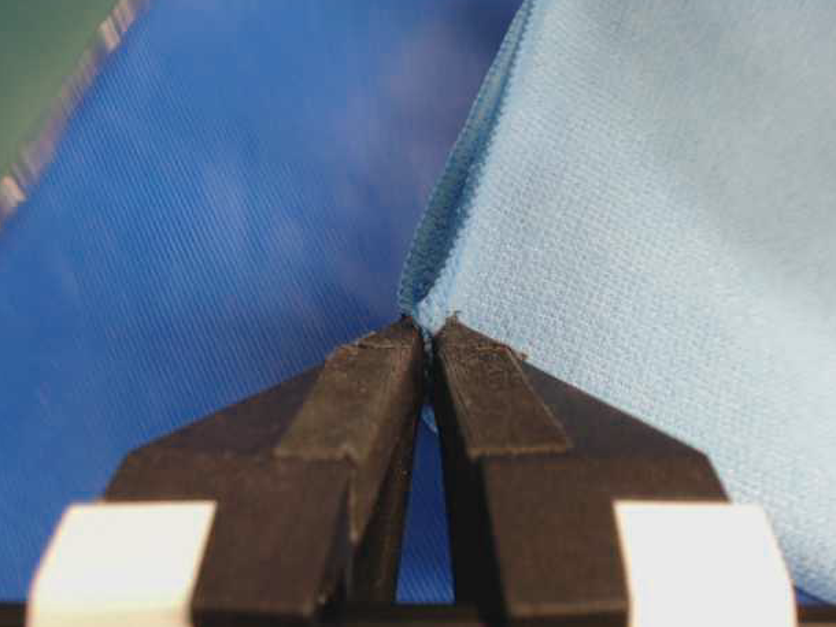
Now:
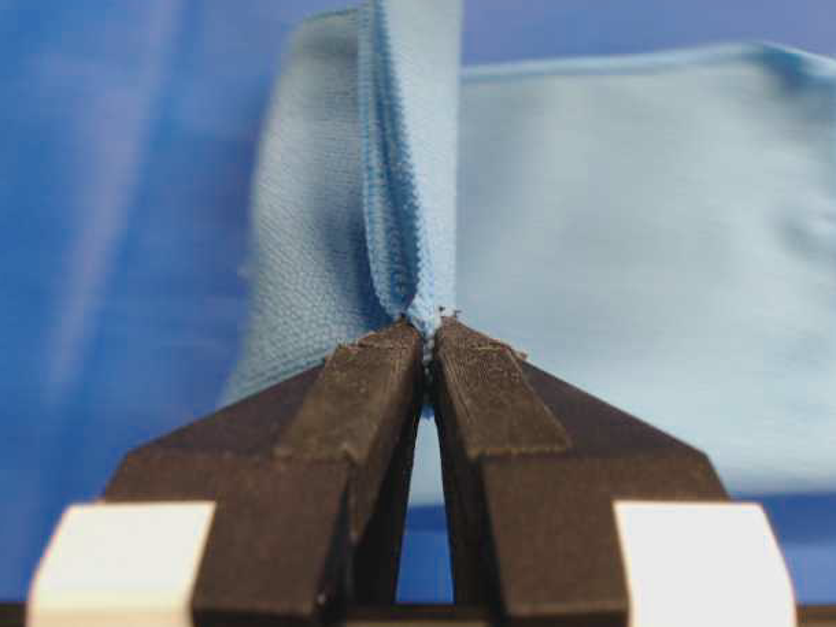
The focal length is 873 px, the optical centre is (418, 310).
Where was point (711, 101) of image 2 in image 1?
out of view
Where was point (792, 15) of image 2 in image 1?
out of view
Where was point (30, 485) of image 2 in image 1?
hidden
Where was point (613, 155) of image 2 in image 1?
out of view
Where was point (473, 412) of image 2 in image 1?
on the gripper
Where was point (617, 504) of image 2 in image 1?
on the gripper
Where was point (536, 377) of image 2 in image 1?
on the gripper
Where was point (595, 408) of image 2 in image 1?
on the gripper
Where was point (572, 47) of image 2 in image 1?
out of view
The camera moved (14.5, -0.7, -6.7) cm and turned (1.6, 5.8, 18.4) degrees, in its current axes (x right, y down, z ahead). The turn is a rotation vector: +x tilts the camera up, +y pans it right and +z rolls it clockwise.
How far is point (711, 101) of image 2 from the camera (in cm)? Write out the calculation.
Match in image 1: out of view, so can't triangulate
Estimated depth ≈ 26.4 cm
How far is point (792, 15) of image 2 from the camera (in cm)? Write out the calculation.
Match in image 1: out of view, so can't triangulate
Estimated depth ≈ 27.9 cm
